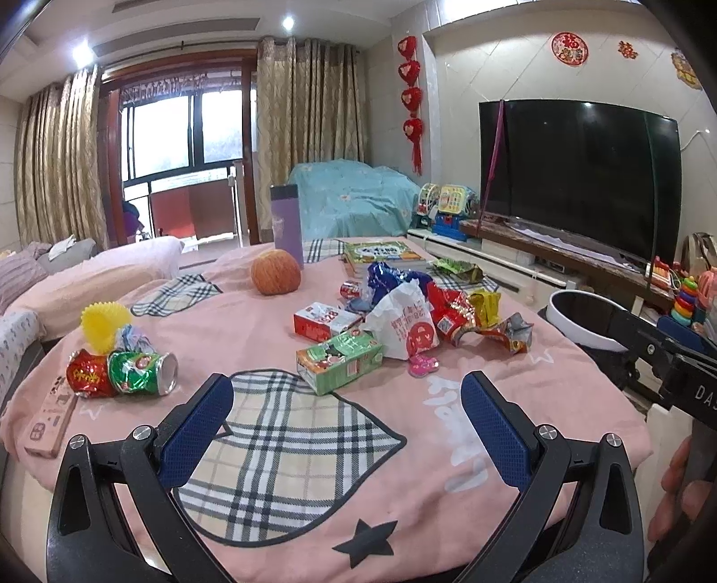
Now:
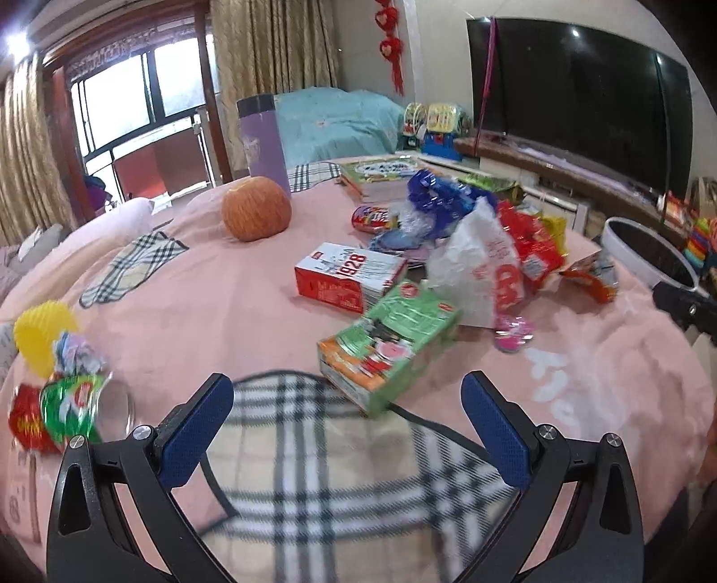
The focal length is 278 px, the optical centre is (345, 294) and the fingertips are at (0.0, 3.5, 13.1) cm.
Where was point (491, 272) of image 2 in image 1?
[403, 324]
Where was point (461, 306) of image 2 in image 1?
[384, 344]
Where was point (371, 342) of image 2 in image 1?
[326, 355]
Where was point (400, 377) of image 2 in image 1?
[337, 374]
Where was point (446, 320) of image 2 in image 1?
[370, 349]
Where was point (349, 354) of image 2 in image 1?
[312, 359]
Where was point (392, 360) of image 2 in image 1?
[332, 363]
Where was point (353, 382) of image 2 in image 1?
[310, 372]
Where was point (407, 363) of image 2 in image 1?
[341, 366]
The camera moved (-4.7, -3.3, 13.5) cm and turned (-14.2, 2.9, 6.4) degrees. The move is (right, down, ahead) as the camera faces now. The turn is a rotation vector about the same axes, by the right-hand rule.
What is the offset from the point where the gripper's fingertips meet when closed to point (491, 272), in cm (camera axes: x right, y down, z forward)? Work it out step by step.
Match in image 1: (403, 324)
Lens distortion: too large to triangulate
Estimated depth ~ 16.4 cm
Right of the camera ~ 9.6 cm
Down from the camera ~ -1.5 cm
Offset = (right, down, depth) - fingertips = (9.6, -1.5, 16.4) - (0.0, 3.5, 13.1) = (9.6, -5.0, 3.3) cm
Would closing now pinch that exact spot? no
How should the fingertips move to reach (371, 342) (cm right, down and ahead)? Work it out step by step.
Match in image 1: (326, 355)
Lens distortion: small
Corrected for the turn = (326, 355) rotated by (14.2, -2.9, -6.4) degrees = (315, 288)
Parallax in x = 315 - 371 = -56 px
Pixels from centre = 315 - 345 = -30 px
Depth = (focal length * move right - pixels from centre * move ahead) / parallax = (278 * (-4.7) - (-30) * 13.5) / (-56) = (-1306.6 - (-405)) / (-56) = -901.6 / (-56) = 16.1 cm
Right of the camera = (x - centre x) * depth / focal length = (371 - 345) * 16.1 / 278 = 1.5 cm
Down from the camera = (y - centre y) * depth / focal length = (342 - 294) * 16.1 / 278 = 2.8 cm
Offset = (right, down, depth) - fingertips = (1.5, 2.8, 16.1) - (0.0, 3.5, 13.1) = (1.5, -0.7, 3.0) cm
Would closing now pinch that exact spot? no
